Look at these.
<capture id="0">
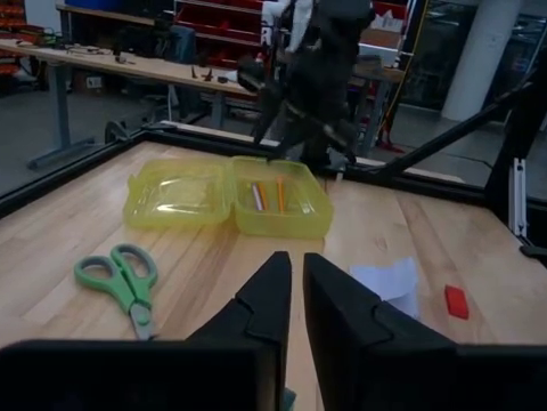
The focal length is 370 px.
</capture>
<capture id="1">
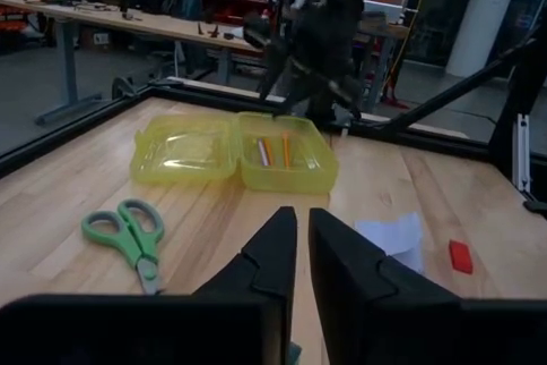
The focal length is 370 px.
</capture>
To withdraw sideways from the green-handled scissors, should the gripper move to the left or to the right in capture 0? right
